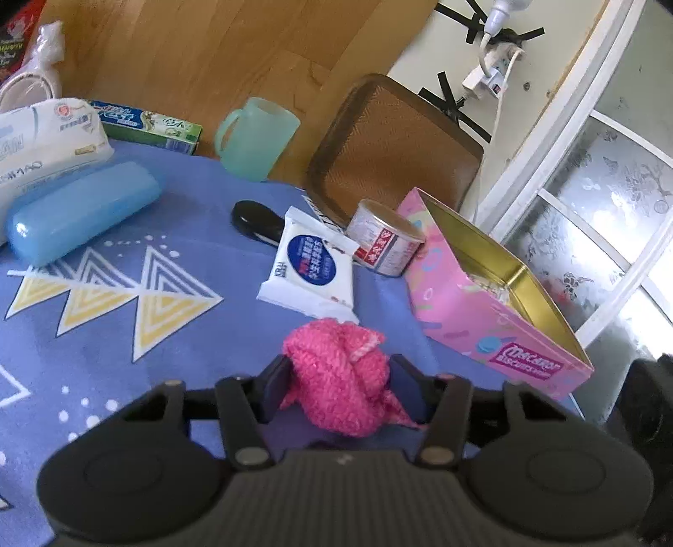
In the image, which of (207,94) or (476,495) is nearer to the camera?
(476,495)

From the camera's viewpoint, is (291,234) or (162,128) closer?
(291,234)

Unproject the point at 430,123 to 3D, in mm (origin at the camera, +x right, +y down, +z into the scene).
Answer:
(155, -302, 497)

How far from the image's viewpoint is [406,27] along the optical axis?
37.3 centimetres

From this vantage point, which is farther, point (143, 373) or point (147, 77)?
point (147, 77)

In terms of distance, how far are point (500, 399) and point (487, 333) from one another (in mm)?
218

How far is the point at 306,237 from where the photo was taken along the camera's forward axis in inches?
10.44

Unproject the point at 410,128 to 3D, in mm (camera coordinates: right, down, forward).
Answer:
(116, -282, 492)

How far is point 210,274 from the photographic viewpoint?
206 millimetres

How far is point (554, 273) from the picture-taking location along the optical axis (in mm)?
596

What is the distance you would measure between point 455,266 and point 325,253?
119mm

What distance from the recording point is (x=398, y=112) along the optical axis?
466mm

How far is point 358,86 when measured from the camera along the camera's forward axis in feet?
1.39

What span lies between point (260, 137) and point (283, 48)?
164mm

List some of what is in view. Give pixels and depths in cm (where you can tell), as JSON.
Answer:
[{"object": "blue case", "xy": [80, 212], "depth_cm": 13.8}, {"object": "white tissue pack", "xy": [45, 134]}, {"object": "toothpaste box", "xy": [147, 125], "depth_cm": 30.8}, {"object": "mint green mug", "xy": [255, 139], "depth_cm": 35.3}, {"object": "small tin can", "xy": [385, 238], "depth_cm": 32.1}, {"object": "black lid", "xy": [254, 220], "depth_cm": 26.6}]

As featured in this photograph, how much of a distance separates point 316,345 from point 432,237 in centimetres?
24.7

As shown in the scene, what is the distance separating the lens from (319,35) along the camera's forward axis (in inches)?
13.99

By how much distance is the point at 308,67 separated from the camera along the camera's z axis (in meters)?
0.39
